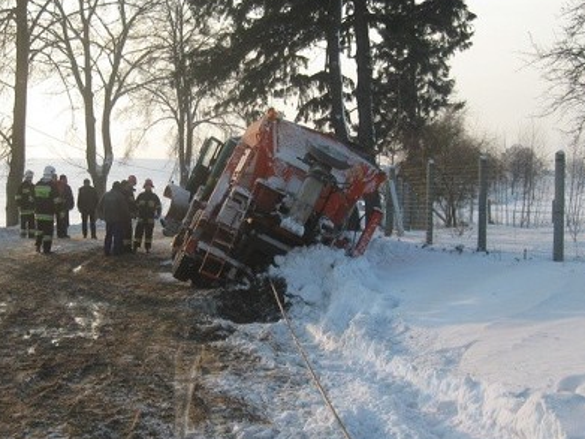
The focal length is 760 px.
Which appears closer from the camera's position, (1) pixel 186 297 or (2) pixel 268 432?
(2) pixel 268 432

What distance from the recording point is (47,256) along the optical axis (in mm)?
16100

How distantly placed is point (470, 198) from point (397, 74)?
1212 centimetres

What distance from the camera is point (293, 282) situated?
11.1 meters

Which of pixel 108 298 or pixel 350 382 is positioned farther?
pixel 108 298

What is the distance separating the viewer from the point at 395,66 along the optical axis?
759 inches

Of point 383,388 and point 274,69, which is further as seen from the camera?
point 274,69

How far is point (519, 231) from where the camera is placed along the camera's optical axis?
70.0 feet

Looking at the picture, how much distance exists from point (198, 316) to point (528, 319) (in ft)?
13.2

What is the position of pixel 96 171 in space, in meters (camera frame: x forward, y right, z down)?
(33.98, -8.92, -2.19)

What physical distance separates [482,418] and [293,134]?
24.1 feet

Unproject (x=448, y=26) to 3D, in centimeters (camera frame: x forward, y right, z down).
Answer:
(1814, 358, -447)

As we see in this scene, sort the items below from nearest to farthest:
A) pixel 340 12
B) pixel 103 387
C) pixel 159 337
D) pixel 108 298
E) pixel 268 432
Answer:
pixel 268 432 < pixel 103 387 < pixel 159 337 < pixel 108 298 < pixel 340 12

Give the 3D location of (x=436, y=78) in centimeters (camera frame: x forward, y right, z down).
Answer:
(2113, 386, -381)

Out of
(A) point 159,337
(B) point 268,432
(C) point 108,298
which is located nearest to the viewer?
(B) point 268,432

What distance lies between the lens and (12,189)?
27.5 metres

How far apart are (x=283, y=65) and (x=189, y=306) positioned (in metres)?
9.79

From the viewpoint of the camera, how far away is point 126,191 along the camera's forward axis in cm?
1691

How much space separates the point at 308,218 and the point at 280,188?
2.10 feet

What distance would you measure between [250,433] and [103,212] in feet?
39.4

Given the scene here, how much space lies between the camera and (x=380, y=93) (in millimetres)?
19947

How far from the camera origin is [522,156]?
53.2 meters

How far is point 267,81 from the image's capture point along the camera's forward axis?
18890 mm
